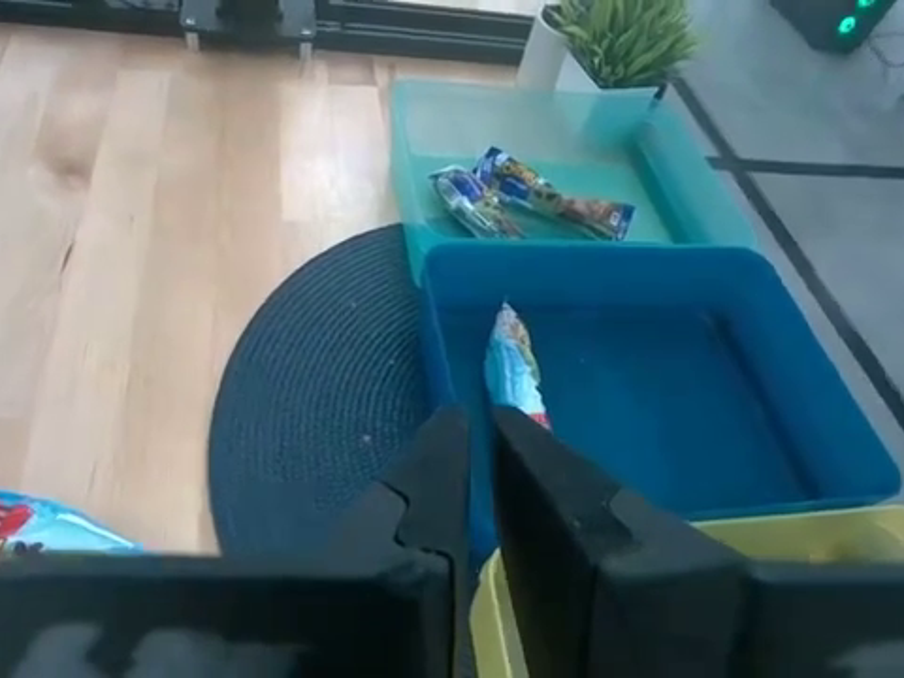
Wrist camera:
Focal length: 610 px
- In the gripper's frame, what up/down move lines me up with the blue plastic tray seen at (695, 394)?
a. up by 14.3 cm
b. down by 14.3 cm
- b
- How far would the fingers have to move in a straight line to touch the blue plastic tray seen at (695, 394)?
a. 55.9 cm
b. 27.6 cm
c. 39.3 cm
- c
